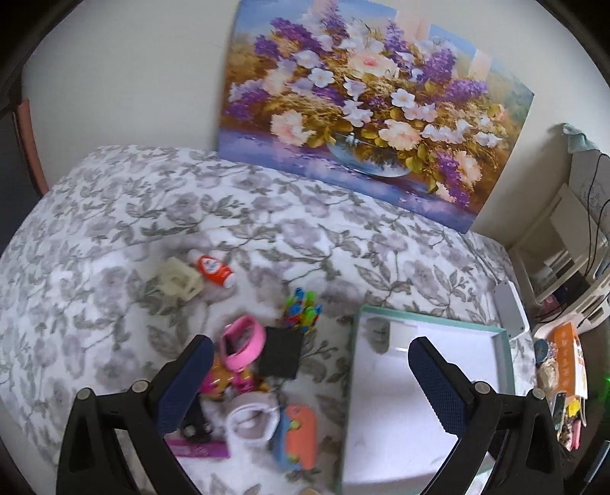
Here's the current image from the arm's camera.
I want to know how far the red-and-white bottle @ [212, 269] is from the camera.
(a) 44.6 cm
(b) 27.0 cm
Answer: (b)
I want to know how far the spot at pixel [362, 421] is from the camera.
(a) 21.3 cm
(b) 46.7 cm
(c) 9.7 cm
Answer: (a)
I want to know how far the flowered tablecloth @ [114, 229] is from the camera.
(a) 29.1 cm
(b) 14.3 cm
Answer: (a)
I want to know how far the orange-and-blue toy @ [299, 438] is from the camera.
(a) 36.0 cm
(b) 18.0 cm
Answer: (b)
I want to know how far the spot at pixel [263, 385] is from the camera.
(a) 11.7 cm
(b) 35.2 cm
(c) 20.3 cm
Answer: (c)
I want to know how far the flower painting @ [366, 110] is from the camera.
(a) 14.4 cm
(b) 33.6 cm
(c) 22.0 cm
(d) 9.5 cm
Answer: (b)
